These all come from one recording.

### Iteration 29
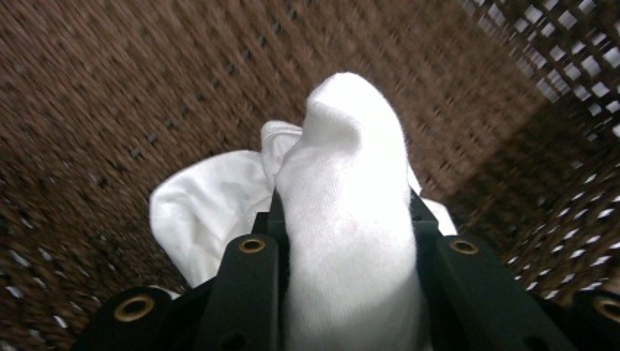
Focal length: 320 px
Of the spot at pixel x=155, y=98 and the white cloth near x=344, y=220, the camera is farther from the spot at pixel x=155, y=98.
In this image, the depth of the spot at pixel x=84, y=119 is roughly 17.4 centimeters.
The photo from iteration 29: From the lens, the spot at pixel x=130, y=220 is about 17.3 centimeters away.

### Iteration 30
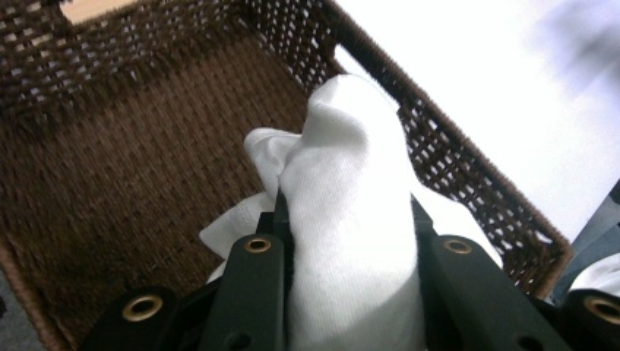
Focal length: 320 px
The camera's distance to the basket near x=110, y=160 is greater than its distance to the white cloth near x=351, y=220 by 21.4 centimeters.
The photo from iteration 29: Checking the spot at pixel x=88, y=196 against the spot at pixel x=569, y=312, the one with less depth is the spot at pixel x=569, y=312.
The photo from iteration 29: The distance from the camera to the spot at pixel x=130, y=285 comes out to 17.4 centimeters.
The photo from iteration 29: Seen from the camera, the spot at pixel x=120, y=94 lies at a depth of 17.6 centimeters.
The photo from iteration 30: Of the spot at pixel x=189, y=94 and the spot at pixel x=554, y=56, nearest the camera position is the spot at pixel x=189, y=94.
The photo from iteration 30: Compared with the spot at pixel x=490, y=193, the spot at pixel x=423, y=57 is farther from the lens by 18.7 centimeters.
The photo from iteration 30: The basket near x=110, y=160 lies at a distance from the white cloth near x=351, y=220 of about 29.0 centimeters.
